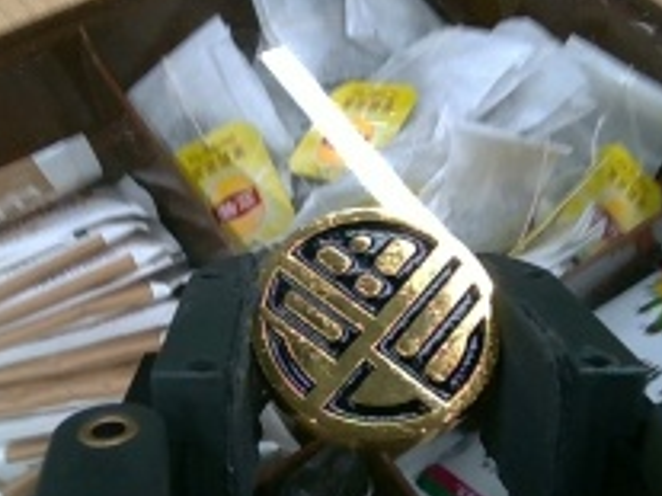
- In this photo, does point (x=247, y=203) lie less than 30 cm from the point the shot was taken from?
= Yes.
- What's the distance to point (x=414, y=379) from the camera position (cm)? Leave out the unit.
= 8.6
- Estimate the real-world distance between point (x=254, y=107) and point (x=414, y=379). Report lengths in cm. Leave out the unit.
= 11.8
